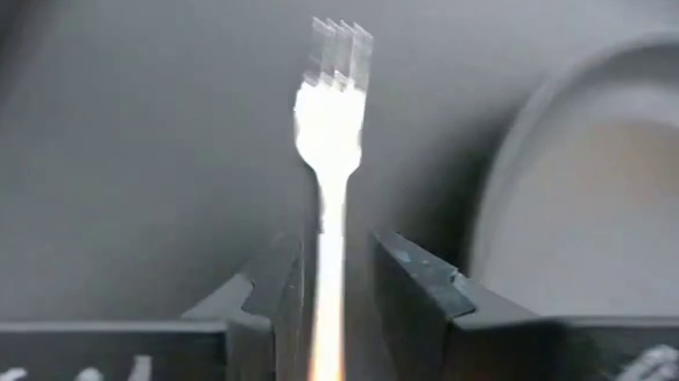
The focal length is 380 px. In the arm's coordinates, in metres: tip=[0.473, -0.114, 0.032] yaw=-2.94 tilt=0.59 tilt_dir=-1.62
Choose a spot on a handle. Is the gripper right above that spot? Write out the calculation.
Handle: pixel (327, 300)
Spot straight below the gripper: (315, 241)
Offset right in the picture ≈ 0.005 m
Offset up in the picture ≈ -0.021 m
Picture right, in the arm's axes = (cos(yaw), sin(yaw)) = (cos(-2.94), sin(-2.94)) = (-0.980, -0.200)
Picture up, in the arm's axes = (-sin(yaw), cos(yaw)) = (0.200, -0.980)
Move = offset right * picture right + offset up * picture up = 0.005 * (-0.980, -0.200) + (-0.021) * (0.200, -0.980) = (-0.009, 0.020) m
Target = tip + move = (0.473, -0.114) + (-0.009, 0.020) = (0.464, -0.094) m
Distance to move = sqrt((-0.009)^2 + 0.020^2) = 0.022 m
Lined up (within 0.02 m)? 0.022 >= 0.02, so no
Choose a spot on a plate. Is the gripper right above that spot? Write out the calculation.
Plate: pixel (586, 195)
Spot straight below the gripper: (315, 241)
Offset right in the picture ≈ 0.133 m
Offset up in the picture ≈ 0.023 m
Picture right, in the arm's axes = (cos(yaw), sin(yaw)) = (cos(-2.94), sin(-2.94)) = (-0.980, -0.200)
Picture up, in the arm's axes = (-sin(yaw), cos(yaw)) = (0.200, -0.980)
Move = offset right * picture right + offset up * picture up = 0.133 * (-0.980, -0.200) + 0.023 * (0.200, -0.980) = (-0.126, -0.049) m
Target = tip + move = (0.473, -0.114) + (-0.126, -0.049) = (0.347, -0.163) m
Distance to move = sqrt((-0.126)^2 + (-0.049)^2) = 0.135 m
Lined up (within 0.02 m)? 0.135 >= 0.02, so no
